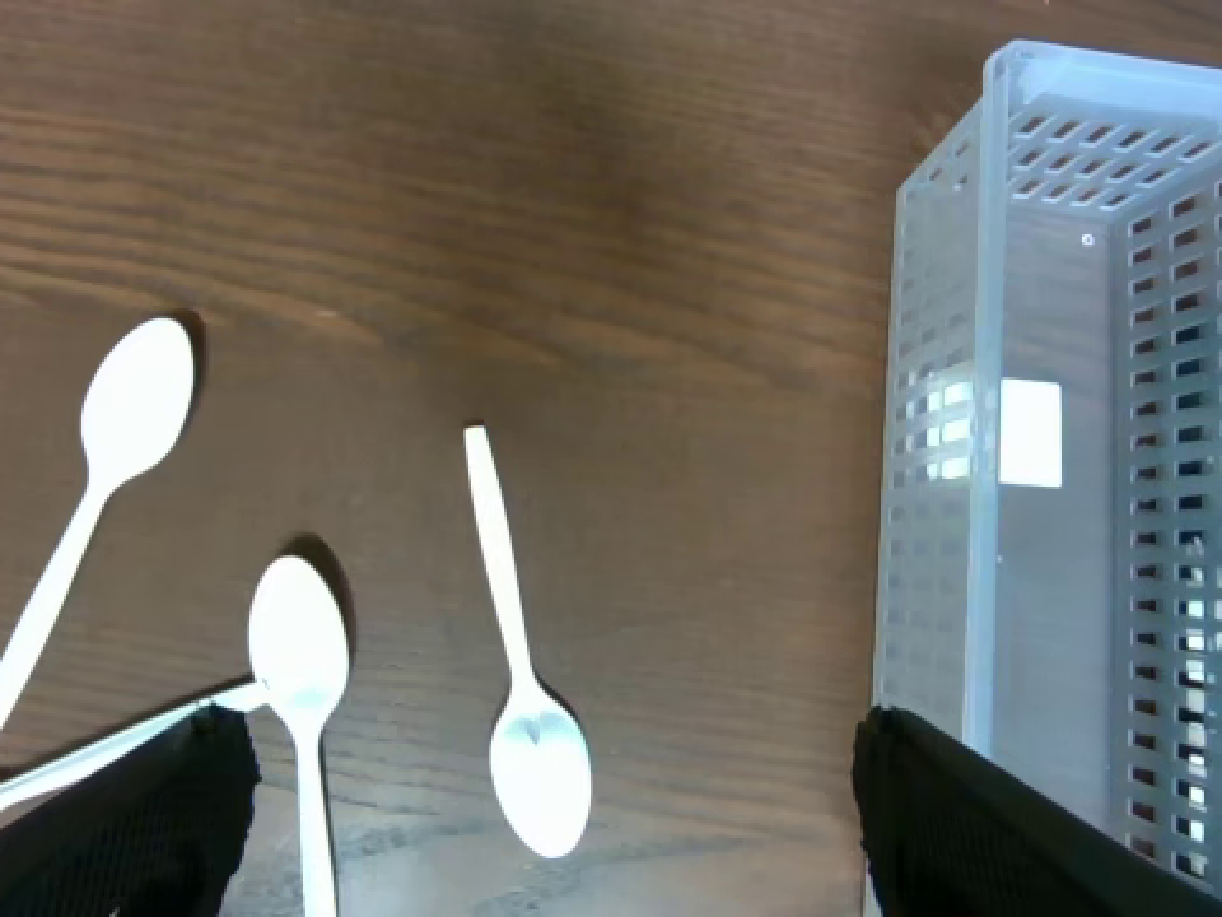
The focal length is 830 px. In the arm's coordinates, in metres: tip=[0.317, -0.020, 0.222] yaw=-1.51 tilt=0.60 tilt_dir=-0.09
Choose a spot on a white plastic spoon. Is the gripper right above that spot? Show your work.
White plastic spoon: at (299, 635)
Where the gripper would land: (479, 628)
Gap right in the image ≈ -0.068 m
Gap up in the image ≈ -0.003 m
Image right, in the arm's axes = (cos(yaw), sin(yaw)) = (cos(-1.51), sin(-1.51)) = (0.061, -0.998)
Image up, in the arm's axes = (-sin(yaw), cos(yaw)) = (0.998, 0.061)
Move = gap right · image right + gap up · image up = -0.068 · (0.061, -0.998) + (-0.003) · (0.998, 0.061) = (-0.007, 0.068) m
Target = tip + move = (0.317, -0.020) + (-0.007, 0.068) = (0.310, 0.048) m
Distance to move = √((-0.007)² + 0.068²) = 0.068 m
Lined up (within 0.02 m)? 0.068 ≥ 0.02, so no
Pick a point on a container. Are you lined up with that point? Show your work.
Container: at (1113, 533)
Where the gripper would land: (479, 628)
Gap right in the image ≈ 0.270 m
Gap up in the image ≈ 0.040 m
Image right, in the arm's axes = (cos(yaw), sin(yaw)) = (cos(-1.51), sin(-1.51)) = (0.061, -0.998)
Image up, in the arm's axes = (-sin(yaw), cos(yaw)) = (0.998, 0.061)
Move = gap right · image right + gap up · image up = 0.270 · (0.061, -0.998) + 0.040 · (0.998, 0.061) = (0.056, -0.267) m
Target = tip + move = (0.317, -0.020) + (0.056, -0.267) = (0.373, -0.287) m
Distance to move = √(0.056² + (-0.267)²) = 0.273 m
Lined up (within 0.02 m)? 0.273 ≥ 0.02, so no
